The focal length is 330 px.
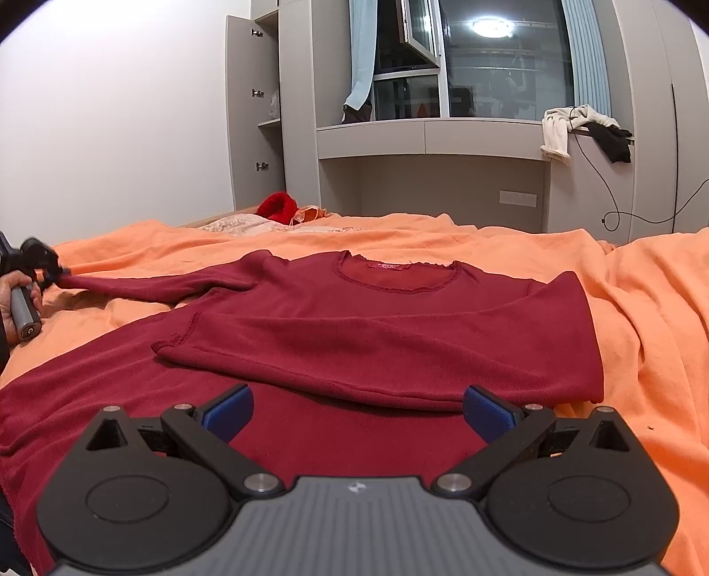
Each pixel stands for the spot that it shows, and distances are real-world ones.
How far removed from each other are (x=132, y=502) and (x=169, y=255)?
724mm

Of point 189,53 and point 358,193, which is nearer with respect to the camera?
point 189,53

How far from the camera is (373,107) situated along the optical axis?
6.824 ft

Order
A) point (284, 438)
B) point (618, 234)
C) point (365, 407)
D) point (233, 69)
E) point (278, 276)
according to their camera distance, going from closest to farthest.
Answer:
point (284, 438) < point (365, 407) < point (278, 276) < point (618, 234) < point (233, 69)

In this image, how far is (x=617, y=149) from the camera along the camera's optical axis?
42.51 inches

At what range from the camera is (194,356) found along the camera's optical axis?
0.254 meters

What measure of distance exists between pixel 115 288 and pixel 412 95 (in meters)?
2.524

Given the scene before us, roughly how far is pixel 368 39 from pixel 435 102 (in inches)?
27.69

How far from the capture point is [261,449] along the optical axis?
17.6cm

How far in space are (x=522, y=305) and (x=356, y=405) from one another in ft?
0.631

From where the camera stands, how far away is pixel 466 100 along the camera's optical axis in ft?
6.723

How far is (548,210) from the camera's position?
1.429m

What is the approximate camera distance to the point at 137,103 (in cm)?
125.7

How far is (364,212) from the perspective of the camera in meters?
2.485

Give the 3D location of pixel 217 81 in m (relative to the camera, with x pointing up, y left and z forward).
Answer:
(1.518, 0.948, 1.655)

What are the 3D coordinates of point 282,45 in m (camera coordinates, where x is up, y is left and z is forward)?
(1.798, 0.524, 1.661)

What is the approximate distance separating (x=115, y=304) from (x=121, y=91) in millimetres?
1705

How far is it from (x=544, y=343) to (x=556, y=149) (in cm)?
148.4

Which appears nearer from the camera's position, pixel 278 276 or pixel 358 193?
pixel 278 276

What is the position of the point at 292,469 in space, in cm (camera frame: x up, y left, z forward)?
(-8.8, 3.6, 16.1)

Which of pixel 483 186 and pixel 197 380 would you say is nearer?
pixel 197 380

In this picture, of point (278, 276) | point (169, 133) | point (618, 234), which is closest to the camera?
point (278, 276)

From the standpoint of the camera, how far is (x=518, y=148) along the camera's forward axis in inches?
54.43
